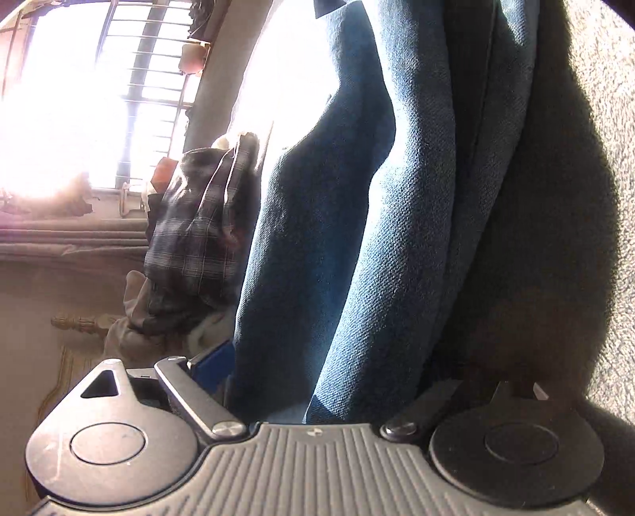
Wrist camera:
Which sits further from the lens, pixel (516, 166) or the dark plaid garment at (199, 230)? the dark plaid garment at (199, 230)
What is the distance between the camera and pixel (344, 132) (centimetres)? roughly 12.9 centimetres
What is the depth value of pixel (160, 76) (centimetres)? roughly 155.0 centimetres
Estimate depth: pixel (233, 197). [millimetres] roughly 389 millimetres
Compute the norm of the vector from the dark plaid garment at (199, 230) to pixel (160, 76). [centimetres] roughly 201.9 centimetres
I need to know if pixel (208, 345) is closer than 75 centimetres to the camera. yes
